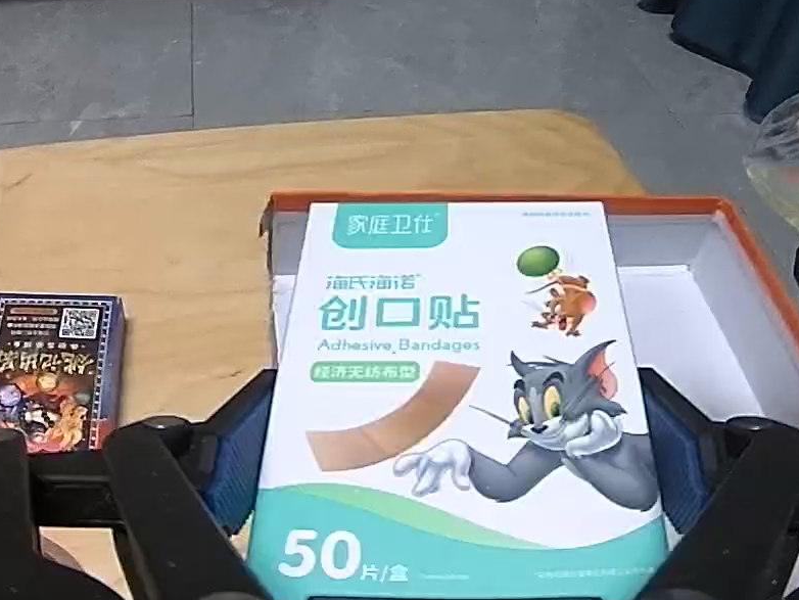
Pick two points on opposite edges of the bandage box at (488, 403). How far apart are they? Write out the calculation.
Physical size ~ 6.6 cm
Edges: (273, 405), (642, 402)
Size in pixels = sqrt((642 - 273)**2 + (405 - 402)**2) = 369 px
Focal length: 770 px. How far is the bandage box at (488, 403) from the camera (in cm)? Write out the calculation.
Depth = focal length * physical size / size in pixels = 770 * 6.6 / 369 = 13.8 cm
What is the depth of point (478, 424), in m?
0.128
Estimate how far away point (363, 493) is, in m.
0.118
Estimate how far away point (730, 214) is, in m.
0.373
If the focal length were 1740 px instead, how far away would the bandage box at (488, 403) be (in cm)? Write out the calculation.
Depth = focal length * physical size / size in pixels = 1740 * 6.6 / 369 = 31.1 cm
